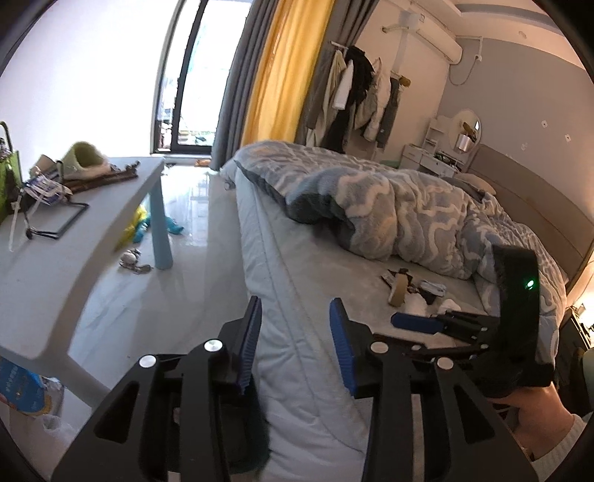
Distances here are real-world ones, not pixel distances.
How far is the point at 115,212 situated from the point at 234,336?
42.5 cm

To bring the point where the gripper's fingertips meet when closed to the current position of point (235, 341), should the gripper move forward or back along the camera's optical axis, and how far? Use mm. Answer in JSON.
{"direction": "back", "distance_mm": 45}

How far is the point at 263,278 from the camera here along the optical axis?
0.458 meters

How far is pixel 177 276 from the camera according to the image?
832 mm

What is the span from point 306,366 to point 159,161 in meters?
0.694

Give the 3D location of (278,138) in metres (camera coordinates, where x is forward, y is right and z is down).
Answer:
(1.815, -0.141, -0.925)

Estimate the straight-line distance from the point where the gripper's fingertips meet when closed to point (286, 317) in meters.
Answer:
0.234

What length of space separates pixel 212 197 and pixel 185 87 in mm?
1257

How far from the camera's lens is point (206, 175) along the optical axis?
1.762m

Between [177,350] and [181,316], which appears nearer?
[177,350]

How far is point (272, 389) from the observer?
1.070 feet

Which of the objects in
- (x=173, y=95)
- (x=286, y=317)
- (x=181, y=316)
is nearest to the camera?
(x=286, y=317)

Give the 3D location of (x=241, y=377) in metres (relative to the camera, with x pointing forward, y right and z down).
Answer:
(0.069, -0.019, 0.046)

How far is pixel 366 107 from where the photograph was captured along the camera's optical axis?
1.734 m

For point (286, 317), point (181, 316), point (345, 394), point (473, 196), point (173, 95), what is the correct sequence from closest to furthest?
point (345, 394) → point (286, 317) → point (181, 316) → point (473, 196) → point (173, 95)

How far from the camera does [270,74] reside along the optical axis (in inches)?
56.48

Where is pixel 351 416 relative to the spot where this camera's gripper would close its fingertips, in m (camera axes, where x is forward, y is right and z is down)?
(0.057, 0.060, 0.148)

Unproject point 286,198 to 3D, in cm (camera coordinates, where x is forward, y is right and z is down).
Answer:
(49.3, -1.8, -10.3)

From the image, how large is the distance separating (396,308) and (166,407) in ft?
1.130

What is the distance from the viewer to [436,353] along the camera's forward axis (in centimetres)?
13.2

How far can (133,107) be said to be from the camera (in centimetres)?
114.3

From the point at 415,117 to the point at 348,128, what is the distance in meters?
1.064

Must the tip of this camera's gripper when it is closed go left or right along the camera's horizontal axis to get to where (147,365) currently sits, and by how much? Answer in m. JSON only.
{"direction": "left", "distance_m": 0.052}

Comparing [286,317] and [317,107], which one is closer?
[286,317]

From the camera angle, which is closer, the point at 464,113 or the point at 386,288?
the point at 386,288

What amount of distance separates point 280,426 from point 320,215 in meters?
0.374

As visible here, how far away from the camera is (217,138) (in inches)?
65.35
